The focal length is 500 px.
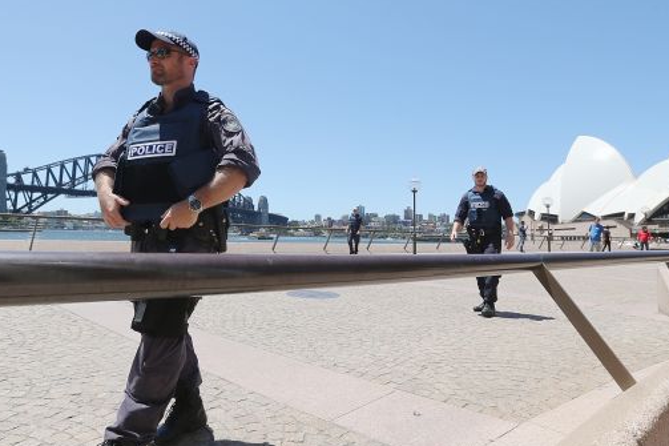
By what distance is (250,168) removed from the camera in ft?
7.20

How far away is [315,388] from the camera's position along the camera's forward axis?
11.2 feet

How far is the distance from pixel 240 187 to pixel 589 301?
727 cm

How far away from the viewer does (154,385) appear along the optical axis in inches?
82.1

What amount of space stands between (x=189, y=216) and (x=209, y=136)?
49 centimetres

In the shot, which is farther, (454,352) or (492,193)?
(492,193)

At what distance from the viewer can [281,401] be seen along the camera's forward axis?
3157 millimetres

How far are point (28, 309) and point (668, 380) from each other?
706cm

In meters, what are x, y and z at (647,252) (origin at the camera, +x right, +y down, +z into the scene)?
(2.08, 0.19, 3.26)

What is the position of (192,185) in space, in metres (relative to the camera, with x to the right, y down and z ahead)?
(-0.63, -0.17, 2.21)

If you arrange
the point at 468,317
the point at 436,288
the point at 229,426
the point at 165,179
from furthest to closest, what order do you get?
the point at 436,288, the point at 468,317, the point at 229,426, the point at 165,179

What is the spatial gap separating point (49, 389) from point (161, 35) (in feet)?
7.69

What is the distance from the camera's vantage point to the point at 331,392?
3.32 m

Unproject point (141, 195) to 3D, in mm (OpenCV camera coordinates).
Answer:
(-871, -127, 2266)

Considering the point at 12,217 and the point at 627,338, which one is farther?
the point at 12,217

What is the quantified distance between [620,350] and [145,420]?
4342 millimetres

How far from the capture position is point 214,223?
2.32 meters

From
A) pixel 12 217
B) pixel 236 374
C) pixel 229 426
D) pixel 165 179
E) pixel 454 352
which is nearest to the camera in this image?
pixel 165 179

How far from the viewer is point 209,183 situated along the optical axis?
84.9 inches

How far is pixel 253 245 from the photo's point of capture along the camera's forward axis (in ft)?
71.9

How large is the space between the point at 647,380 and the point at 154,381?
1.92 meters

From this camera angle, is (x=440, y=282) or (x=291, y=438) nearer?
(x=291, y=438)

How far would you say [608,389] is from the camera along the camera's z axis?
10.9ft
